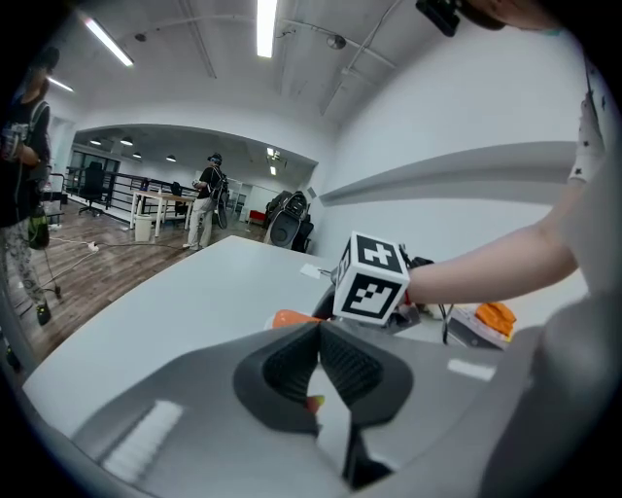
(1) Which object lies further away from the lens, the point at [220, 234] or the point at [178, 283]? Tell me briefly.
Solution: I think the point at [220, 234].
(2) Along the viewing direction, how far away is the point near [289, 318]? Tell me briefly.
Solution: Depth: 21.9 cm.
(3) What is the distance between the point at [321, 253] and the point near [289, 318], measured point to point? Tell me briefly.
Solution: 187.1 cm or so.
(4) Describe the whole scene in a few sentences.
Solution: A gripper with dark jaws is held over a pale tabletop, with a cube bearing black and white markers and some orange items nearby. A person's arm reaches in from the right. Behind the table is a large white room with a wooden floor, ceiling lights, and people standing on the left and further back.
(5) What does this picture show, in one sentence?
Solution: It shows a wide-angle view from a gripper above a light-coloured table, with a marker cube and an arm close by and people standing in the room beyond.
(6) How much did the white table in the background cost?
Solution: Can't tell from the photo.
